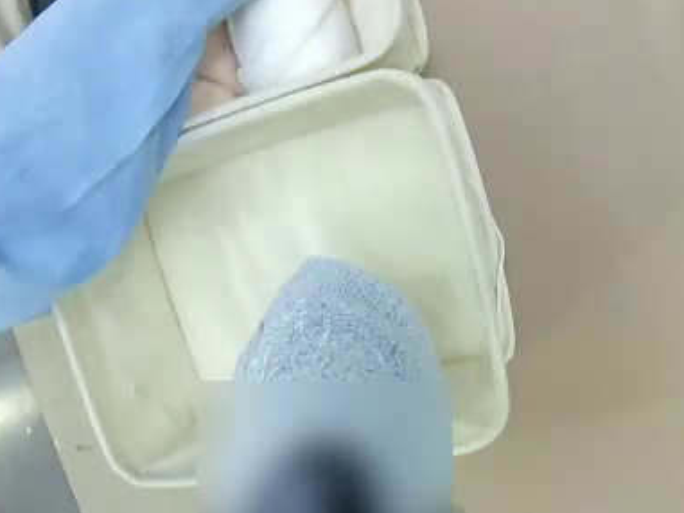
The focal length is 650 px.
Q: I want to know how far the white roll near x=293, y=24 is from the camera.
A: roughly 14.9 in
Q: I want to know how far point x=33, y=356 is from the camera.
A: roughly 68.8 in
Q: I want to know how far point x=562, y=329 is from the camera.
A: roughly 18.8 in
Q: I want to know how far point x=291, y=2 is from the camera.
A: roughly 14.8 in
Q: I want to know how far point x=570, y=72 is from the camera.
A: roughly 17.4 in
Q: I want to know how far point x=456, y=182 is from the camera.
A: roughly 13.5 in
